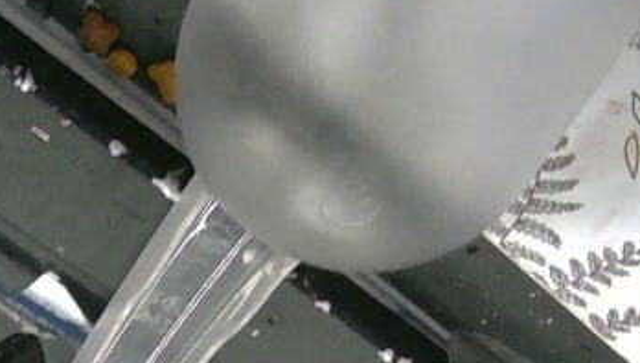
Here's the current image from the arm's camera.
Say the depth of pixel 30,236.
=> It's roughly 7.3 in from the lens.
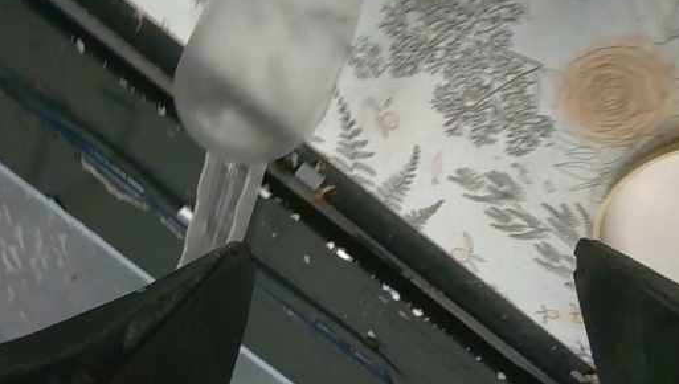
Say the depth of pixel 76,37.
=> It's roughly 11.7 in from the lens.
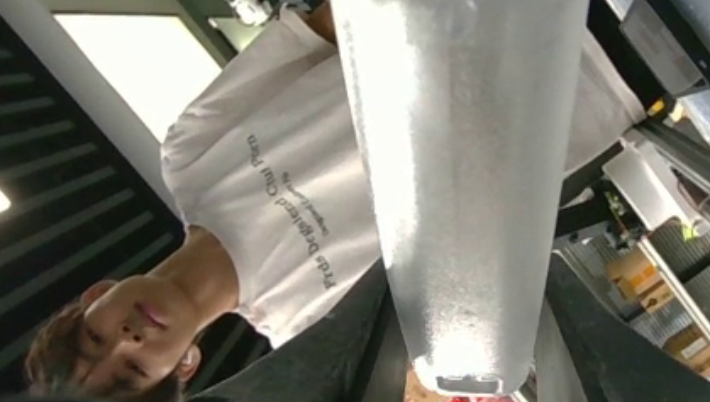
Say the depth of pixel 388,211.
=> It's roughly 3.9 in from the lens.
